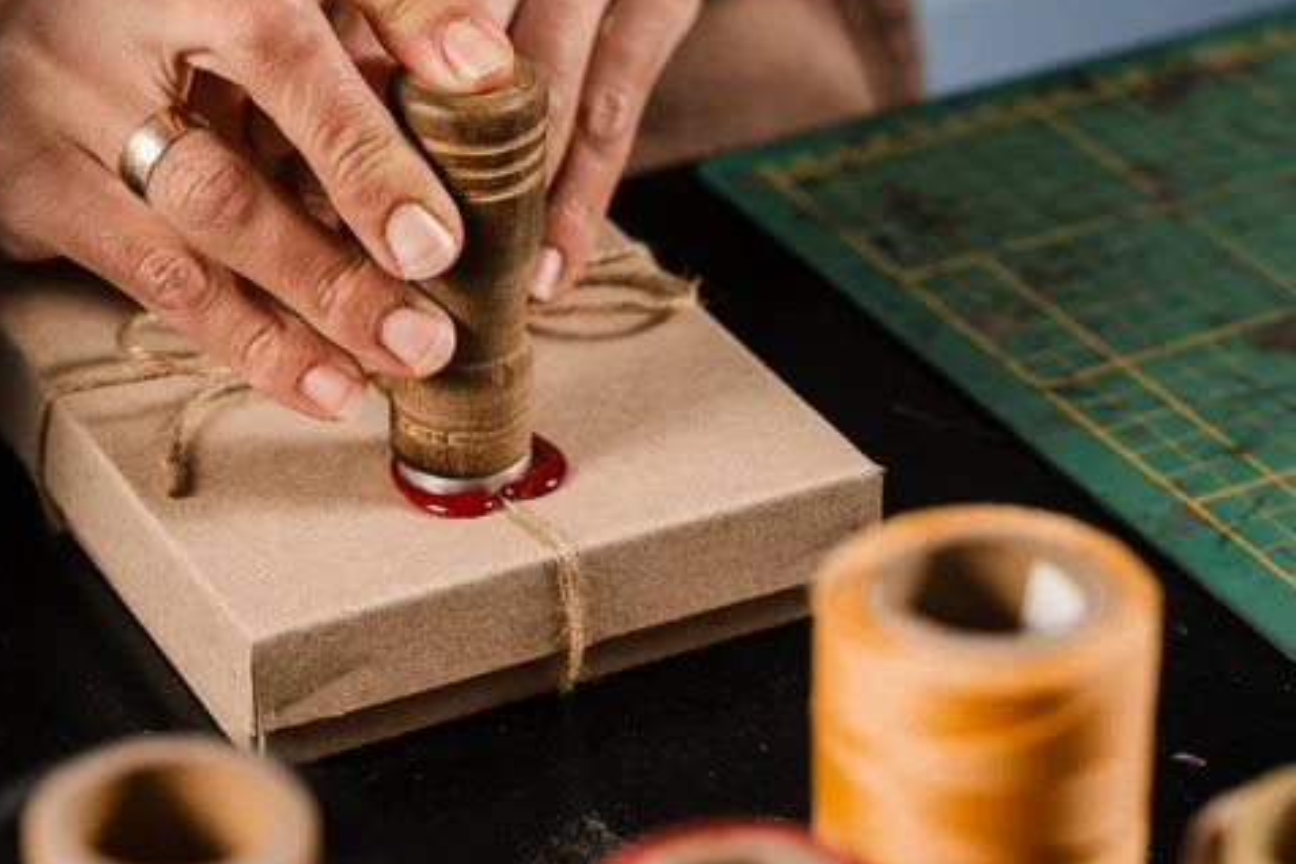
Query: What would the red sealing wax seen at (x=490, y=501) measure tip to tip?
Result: Taking its longest dimension, the red sealing wax seen at (x=490, y=501) measures about 3.0 centimeters.
